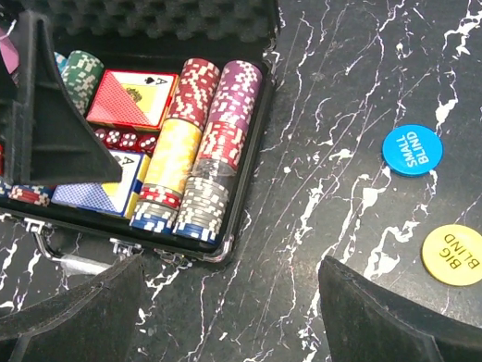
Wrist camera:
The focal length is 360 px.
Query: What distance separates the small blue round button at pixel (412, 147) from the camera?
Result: 32.6cm, roughly.
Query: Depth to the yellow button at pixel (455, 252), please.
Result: Approximately 29.3cm.
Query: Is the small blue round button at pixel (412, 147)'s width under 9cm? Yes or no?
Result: yes
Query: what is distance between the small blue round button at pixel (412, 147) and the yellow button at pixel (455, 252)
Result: approx 9.9cm
